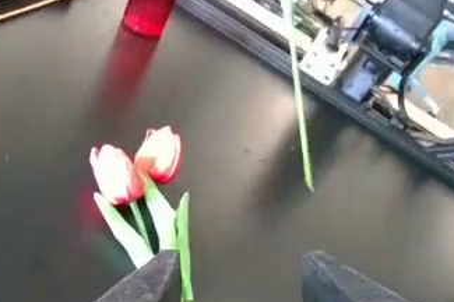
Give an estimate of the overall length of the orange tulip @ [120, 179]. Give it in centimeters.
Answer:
4.6 cm
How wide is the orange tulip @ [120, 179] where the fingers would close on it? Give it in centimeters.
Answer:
2.8 cm
